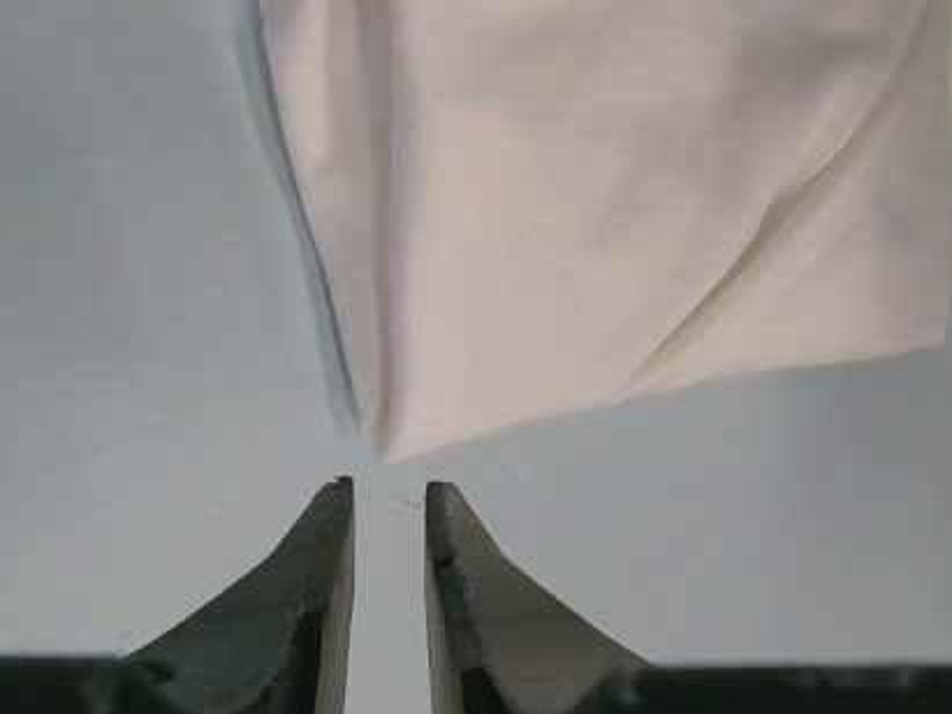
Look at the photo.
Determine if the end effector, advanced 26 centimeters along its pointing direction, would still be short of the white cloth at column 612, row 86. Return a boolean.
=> False
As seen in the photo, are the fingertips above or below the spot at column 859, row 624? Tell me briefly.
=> The fingertips appear above the spot at column 859, row 624 in the photo.
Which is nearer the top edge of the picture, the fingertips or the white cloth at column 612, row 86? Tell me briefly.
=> The white cloth at column 612, row 86 is nearer the top of the picture than the fingertips.
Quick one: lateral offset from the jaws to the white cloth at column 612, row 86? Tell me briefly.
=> My estimate is 5.3 centimeters to the right.
